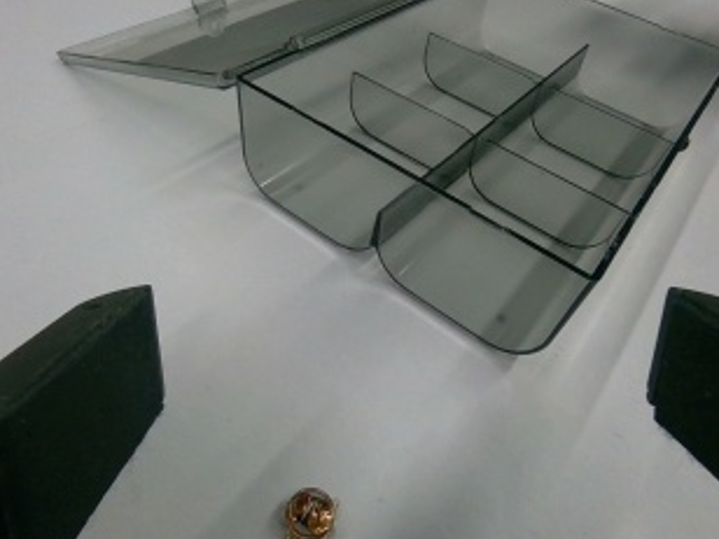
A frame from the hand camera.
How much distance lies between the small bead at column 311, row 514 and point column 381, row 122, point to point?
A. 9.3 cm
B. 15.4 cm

B

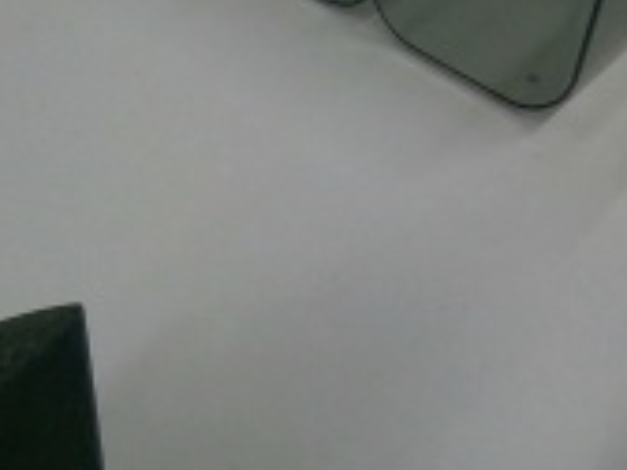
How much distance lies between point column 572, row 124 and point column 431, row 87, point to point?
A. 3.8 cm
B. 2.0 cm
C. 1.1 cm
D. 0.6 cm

A

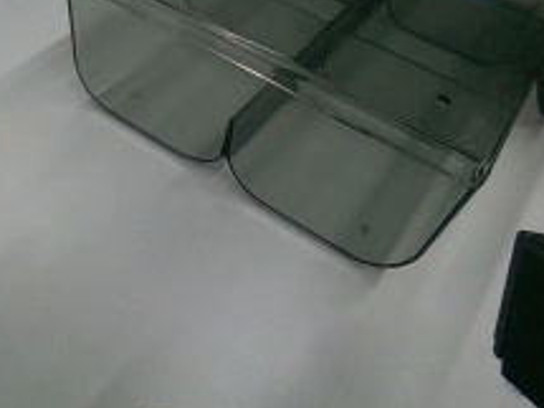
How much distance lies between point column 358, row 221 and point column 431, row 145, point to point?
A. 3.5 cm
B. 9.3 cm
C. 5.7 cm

A

